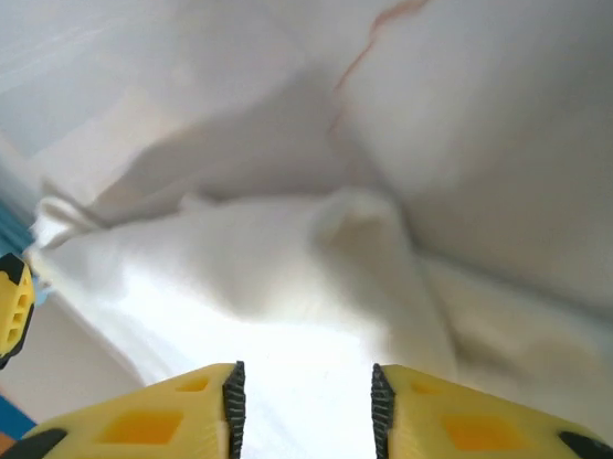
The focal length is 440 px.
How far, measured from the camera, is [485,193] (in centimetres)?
7.2

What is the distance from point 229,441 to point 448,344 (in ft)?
0.171

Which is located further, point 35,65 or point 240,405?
point 35,65

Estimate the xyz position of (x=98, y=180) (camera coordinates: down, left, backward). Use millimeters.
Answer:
(-20, 83, -173)

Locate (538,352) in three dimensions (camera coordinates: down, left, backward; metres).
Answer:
(0.025, -0.048, -0.089)

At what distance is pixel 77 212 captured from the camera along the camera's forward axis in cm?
21.6

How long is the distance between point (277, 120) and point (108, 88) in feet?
0.198

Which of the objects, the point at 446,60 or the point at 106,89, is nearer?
the point at 446,60

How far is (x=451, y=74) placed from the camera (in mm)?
62

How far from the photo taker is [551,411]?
10.1 cm

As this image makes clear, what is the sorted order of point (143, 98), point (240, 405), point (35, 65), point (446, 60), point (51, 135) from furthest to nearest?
point (51, 135) → point (35, 65) → point (143, 98) → point (240, 405) → point (446, 60)

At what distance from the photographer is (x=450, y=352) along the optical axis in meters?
0.098

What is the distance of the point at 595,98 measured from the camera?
53 mm

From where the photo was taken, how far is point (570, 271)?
72 mm

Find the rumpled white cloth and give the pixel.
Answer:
(283,284)

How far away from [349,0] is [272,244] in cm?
5.8

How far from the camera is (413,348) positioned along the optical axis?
9.8 cm

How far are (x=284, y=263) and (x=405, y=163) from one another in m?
0.039
